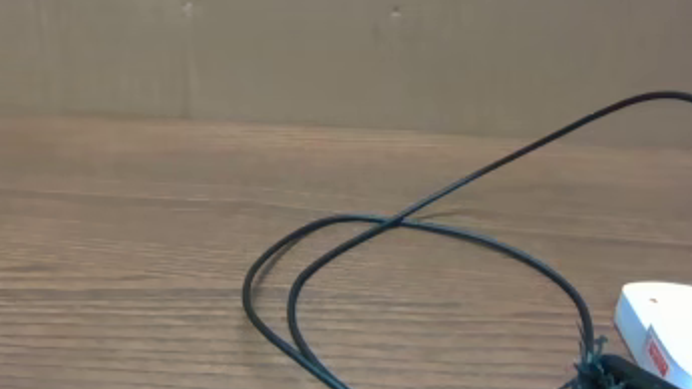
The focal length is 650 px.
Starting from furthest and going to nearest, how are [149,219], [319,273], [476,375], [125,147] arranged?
[125,147] > [149,219] > [319,273] > [476,375]

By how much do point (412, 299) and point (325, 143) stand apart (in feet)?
0.745

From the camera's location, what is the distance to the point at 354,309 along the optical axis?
1.319ft

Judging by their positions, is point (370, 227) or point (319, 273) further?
point (370, 227)

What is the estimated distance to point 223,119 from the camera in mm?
632

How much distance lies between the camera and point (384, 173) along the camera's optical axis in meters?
0.556

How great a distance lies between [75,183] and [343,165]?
0.745 ft

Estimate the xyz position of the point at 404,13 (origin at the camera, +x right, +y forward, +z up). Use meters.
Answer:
(0.050, 0.577, 0.161)

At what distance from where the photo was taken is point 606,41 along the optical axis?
58.4cm

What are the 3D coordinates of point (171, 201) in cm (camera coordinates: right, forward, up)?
(-13.7, 49.9, -0.6)

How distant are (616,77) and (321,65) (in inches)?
10.24

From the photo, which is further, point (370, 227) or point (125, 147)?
point (125, 147)

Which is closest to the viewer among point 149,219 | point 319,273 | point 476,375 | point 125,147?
point 476,375

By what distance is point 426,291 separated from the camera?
1.382ft

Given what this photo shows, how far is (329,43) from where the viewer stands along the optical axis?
592mm

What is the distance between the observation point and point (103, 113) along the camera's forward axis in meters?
0.632

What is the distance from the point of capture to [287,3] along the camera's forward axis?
1.890ft

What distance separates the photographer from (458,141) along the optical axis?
620 millimetres

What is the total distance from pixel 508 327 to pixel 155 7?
411 millimetres

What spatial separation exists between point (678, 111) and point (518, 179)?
173mm

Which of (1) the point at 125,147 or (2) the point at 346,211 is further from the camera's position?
(1) the point at 125,147

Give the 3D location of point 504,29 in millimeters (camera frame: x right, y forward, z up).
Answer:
(137, 582, 146)

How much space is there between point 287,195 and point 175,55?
0.641 feet
